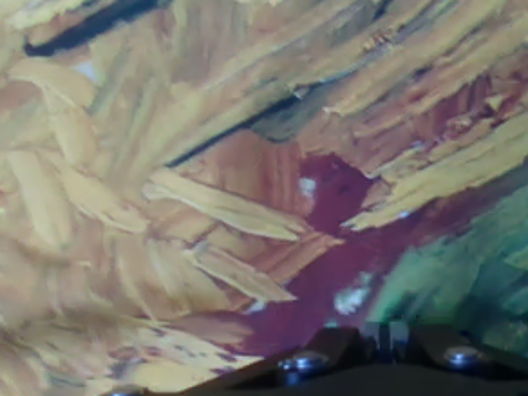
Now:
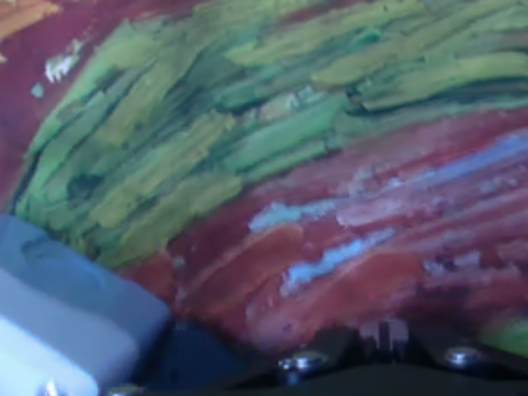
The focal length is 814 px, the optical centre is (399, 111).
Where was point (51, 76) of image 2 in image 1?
[343, 310]
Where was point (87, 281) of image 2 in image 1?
out of view
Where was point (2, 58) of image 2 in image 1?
[293, 297]
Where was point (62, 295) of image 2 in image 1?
out of view
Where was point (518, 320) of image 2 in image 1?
out of view
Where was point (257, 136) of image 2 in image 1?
out of view
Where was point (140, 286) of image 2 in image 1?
out of view
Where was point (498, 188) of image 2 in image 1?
out of view
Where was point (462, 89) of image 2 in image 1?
out of view
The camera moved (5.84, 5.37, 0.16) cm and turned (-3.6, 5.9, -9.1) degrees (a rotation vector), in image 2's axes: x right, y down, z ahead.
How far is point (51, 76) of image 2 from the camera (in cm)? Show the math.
In image 1: (343, 310)
Lens distortion: small
Corrected for the turn = (343, 310) rotated by (3.6, -5.9, 9.1) degrees = (233, 241)
Parallax in x = 233 - 51 = 182 px
Pixels from centre = 233 - 399 = -166 px
Depth = (focal length * move right - pixels from centre * move ahead) / parallax = (814 * 5.84 - (-166) * 0.16) / 182 = (4753.76 - (-26.56)) / 182 = 4780.32 / 182 = 26.3 cm
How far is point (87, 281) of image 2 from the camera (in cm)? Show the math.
In image 1: out of view, so can't triangulate
Estimated depth: about 25.4 cm
